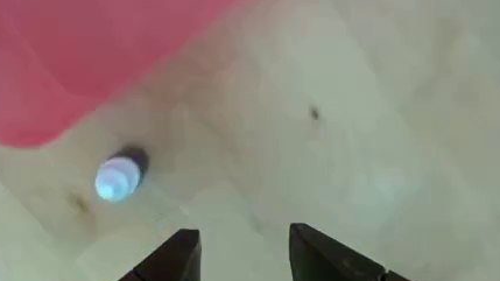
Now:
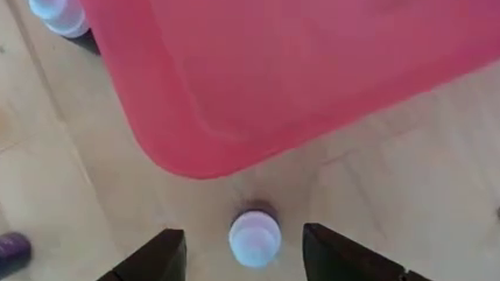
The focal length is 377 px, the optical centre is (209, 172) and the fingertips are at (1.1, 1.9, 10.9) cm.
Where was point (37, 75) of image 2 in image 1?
out of view
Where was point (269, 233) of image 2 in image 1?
[123, 172]
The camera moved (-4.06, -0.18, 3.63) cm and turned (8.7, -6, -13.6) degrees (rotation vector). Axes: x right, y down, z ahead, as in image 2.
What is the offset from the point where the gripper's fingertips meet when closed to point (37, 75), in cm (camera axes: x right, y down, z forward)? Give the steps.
In image 1: out of view, so can't triangulate
Estimated depth ≈ 16.9 cm
Right of the camera = (x - centre x) · depth / focal length = (37 - 209) · 16.9 / 377 = -7.7 cm
Down from the camera = (y - centre y) · depth / focal length = (75 - 172) · 16.9 / 377 = -4.3 cm
From the fingertips = (right, down, depth) - fingertips = (-7.7, -4.3, 16.9) - (1.1, 1.9, 10.9) = (-8.8, -6.2, 6.0) cm
Would the fingertips close on that exact spot? no
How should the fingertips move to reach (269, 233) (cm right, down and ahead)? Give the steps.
In image 1: (123, 172)
Lens distortion: small
Corrected for the turn = (123, 172) rotated by (-8.7, 6, 13.6) degrees = (159, 213)
Disparity in x = 159 - 269 = -110 px
Pixels from centre = 159 - 209 = -50 px
Depth = (focal length · move right - pixels from centre · move ahead) / disparity = (377 · (-4.06) - (-50) · 3.63) / (-110) = (-1530.62 - (-181.5)) / (-110) = -1349.12 / (-110) = 12.3 cm
Right of the camera = (x - centre x) · depth / focal length = (269 - 209) · 12.3 / 377 = 2.0 cm
Down from the camera = (y - centre y) · depth / focal length = (233 - 172) · 12.3 / 377 = 2.0 cm
From the fingertips = (right, down, depth) - fingertips = (2.0, 2.0, 12.3) - (1.1, 1.9, 10.9) = (0.9, 0.1, 1.4) cm
Would the fingertips close on that exact spot? maybe
